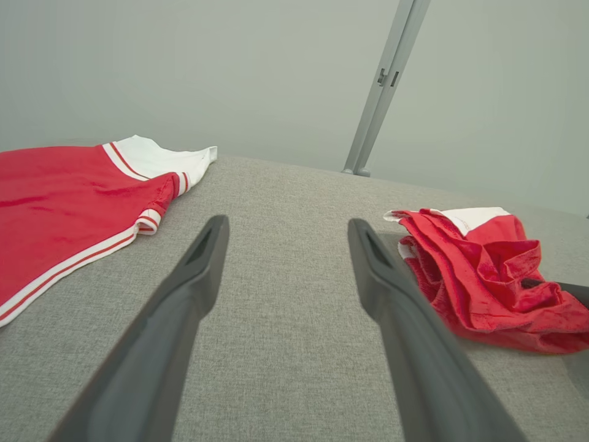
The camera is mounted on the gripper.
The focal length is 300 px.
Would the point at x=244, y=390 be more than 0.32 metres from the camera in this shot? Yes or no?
no
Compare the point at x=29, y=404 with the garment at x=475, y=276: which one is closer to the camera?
the point at x=29, y=404
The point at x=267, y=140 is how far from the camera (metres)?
around 0.721 metres
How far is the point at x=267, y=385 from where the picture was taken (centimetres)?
around 19.3 centimetres
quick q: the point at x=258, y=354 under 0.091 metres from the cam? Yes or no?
no
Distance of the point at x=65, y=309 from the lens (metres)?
around 0.196 metres
